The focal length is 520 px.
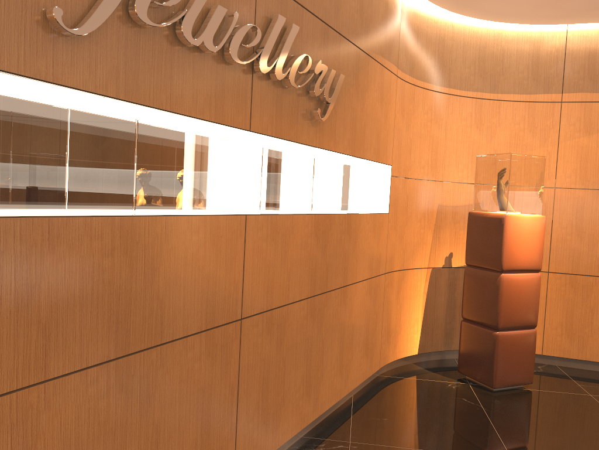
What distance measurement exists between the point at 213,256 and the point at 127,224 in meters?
0.53

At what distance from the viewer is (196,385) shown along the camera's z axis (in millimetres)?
2279

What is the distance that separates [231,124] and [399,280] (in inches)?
110

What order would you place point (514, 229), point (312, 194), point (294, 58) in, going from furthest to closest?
point (514, 229), point (312, 194), point (294, 58)

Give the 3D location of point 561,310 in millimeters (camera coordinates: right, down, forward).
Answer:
(2580, 845, 5113)

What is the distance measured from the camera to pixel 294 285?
301cm

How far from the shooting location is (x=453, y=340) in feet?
17.0

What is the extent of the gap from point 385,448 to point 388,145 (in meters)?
2.30

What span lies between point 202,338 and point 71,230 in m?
0.85

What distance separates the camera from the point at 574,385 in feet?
15.2

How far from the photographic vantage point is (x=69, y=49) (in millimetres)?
1611

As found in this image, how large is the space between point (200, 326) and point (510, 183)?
10.0 feet

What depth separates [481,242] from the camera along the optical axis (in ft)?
14.6

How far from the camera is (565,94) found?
16.5 feet

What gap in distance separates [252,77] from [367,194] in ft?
5.58

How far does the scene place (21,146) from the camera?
4.93 feet

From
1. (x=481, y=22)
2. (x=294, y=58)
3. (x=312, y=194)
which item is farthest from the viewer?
(x=481, y=22)

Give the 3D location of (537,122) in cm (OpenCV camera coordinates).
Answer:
(234, -101, 511)

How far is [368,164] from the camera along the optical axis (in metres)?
3.92

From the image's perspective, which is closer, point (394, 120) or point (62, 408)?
point (62, 408)

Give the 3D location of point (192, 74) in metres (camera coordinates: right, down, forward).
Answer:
(-0.44, -0.61, 2.11)

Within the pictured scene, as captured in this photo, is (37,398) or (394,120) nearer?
(37,398)

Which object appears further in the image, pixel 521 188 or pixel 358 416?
pixel 521 188
